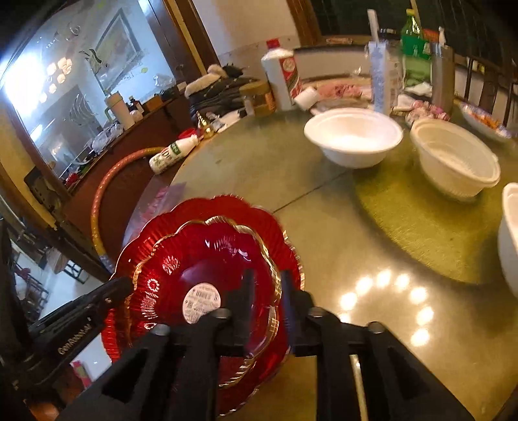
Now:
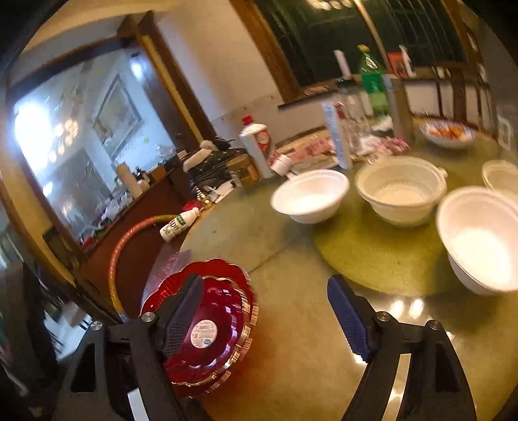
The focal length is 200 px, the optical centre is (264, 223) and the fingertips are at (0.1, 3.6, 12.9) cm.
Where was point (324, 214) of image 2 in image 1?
[371, 159]
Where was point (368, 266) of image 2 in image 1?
[418, 234]
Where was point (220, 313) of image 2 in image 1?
[230, 277]
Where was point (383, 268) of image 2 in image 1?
[434, 241]
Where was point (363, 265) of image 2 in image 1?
[411, 231]
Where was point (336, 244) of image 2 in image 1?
[380, 199]
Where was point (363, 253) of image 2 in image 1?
[411, 218]
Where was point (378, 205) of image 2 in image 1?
[438, 165]
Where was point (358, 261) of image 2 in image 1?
[405, 225]
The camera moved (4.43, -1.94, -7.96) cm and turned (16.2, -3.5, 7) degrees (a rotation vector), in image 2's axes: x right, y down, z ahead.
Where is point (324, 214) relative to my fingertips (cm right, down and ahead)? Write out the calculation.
In image 1: (371, 159)
Lens distortion: too large to triangulate
Depth by eye: about 29.0 cm
Right of the camera: about 9.0 cm
Down from the camera: about -1.3 cm
From the fingertips = (right, down, depth) - fingertips = (9.0, -1.3, 29.0) - (0.1, 3.6, 12.9) = (8.9, -4.9, 16.1) cm
Between the fingers? no
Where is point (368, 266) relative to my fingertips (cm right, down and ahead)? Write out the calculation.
In image 1: (418, 234)
Lens distortion: too large to triangulate
Depth by eye: about 22.5 cm
Right of the camera: about 13.3 cm
Down from the camera: about 5.5 cm
From the fingertips = (right, down, depth) - fingertips = (13.3, 5.5, 22.5) - (0.1, 3.6, 12.9) = (13.2, 1.9, 9.6) cm
Between the fingers? no
